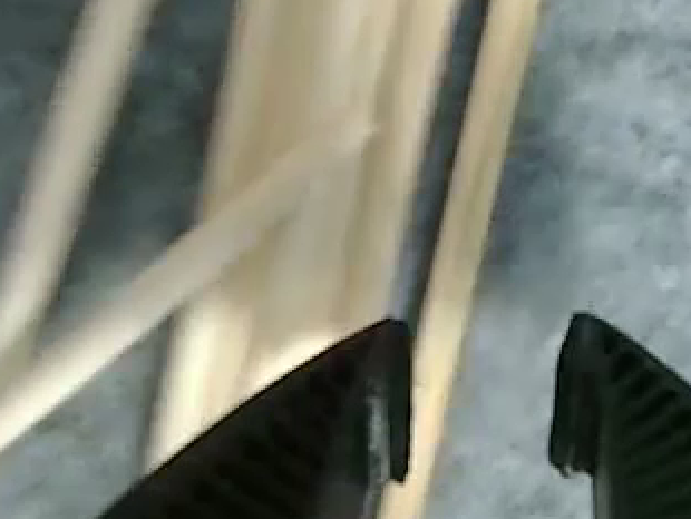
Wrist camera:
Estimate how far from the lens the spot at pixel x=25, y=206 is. 13.4 cm
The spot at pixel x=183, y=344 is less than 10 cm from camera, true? nope
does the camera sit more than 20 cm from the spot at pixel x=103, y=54 nope
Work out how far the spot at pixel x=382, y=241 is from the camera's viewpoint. 13.3 cm
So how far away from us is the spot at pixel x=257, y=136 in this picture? 12.9 cm
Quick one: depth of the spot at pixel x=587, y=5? 11.8 cm
